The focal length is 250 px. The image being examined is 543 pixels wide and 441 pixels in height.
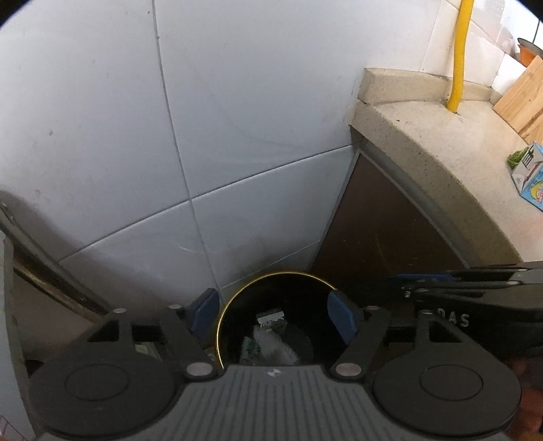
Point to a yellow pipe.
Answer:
(460, 51)

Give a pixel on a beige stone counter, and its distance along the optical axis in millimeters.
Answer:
(442, 142), 214 millimeters

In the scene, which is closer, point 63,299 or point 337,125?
point 63,299

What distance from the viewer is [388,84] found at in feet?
0.740

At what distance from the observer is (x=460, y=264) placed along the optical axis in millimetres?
225

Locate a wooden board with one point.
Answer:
(522, 94)

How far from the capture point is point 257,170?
261 millimetres

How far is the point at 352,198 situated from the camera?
0.369 m

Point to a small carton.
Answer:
(529, 173)

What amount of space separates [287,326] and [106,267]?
38.2 cm

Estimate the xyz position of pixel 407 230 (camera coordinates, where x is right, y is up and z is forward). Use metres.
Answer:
(0.172, 0.007, 0.292)

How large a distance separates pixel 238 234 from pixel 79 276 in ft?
0.692

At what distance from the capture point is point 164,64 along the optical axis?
5.06 inches

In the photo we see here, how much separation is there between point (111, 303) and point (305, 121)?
1.099ft

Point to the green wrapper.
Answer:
(249, 347)

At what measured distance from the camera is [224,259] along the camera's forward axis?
1.204 ft

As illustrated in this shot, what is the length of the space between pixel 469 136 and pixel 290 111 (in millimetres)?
244

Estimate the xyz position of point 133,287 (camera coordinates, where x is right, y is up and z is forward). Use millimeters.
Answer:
(-184, -67, 293)

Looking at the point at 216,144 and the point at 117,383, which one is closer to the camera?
the point at 117,383

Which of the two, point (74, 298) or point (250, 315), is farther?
point (250, 315)

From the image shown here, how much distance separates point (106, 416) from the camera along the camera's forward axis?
0.116ft

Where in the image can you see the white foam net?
[276,347]

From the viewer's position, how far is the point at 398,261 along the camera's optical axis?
327 millimetres
